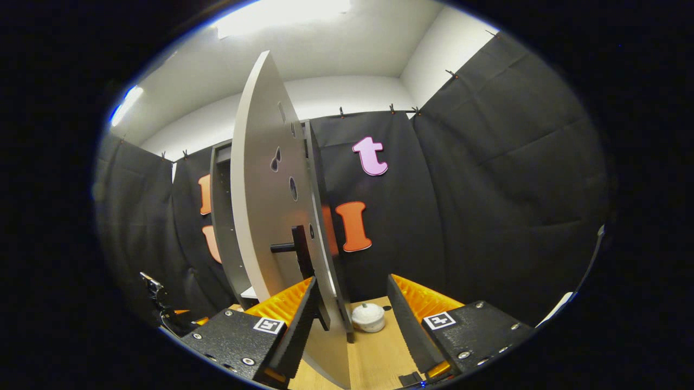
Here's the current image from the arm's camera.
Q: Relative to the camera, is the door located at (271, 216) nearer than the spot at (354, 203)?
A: yes
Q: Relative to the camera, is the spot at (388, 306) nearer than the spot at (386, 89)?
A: yes
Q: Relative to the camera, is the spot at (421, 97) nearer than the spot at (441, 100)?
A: no
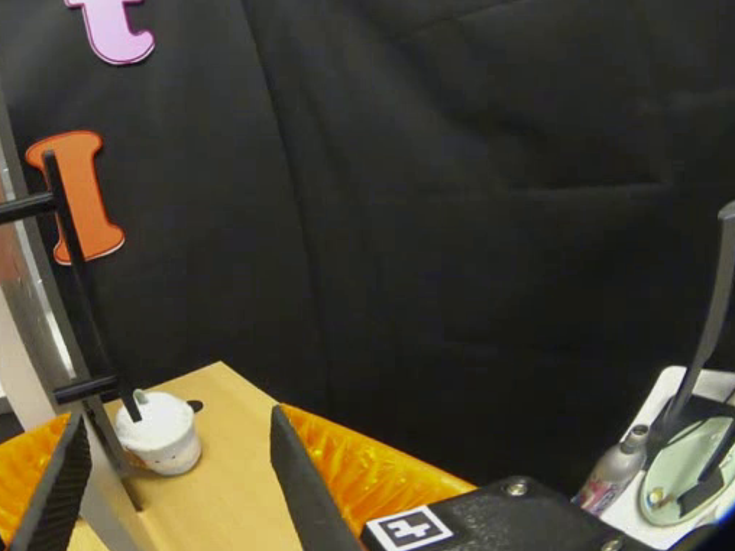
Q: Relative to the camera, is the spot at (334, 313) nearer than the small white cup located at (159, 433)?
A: no
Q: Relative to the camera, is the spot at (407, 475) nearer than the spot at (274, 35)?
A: yes
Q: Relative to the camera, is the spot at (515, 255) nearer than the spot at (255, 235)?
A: yes
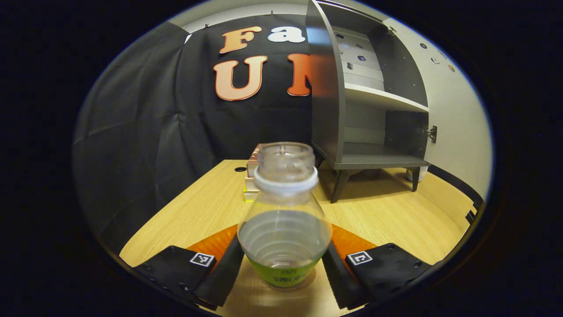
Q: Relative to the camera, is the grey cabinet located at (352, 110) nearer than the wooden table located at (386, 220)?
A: no
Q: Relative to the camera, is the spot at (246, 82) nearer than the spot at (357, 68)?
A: no
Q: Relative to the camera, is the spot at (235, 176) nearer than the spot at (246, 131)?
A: yes
